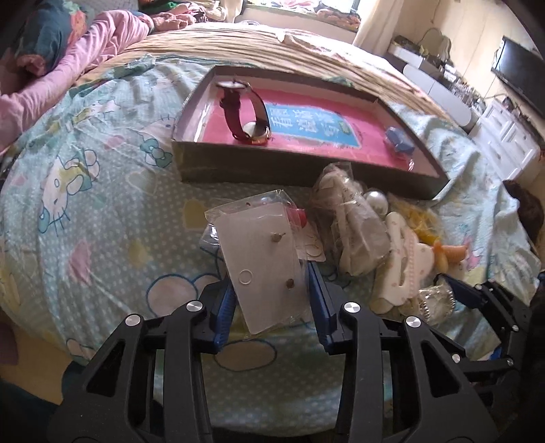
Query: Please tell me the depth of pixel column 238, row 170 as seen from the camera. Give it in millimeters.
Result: roughly 156 mm
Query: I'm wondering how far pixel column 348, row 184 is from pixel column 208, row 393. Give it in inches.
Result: roughly 6.4 in
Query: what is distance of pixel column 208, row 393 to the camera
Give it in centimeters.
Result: roughly 9.1 cm
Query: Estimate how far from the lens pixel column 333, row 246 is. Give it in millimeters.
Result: roughly 129 mm
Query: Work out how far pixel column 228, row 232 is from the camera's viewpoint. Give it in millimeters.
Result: roughly 96 mm
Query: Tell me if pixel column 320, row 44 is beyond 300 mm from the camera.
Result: yes
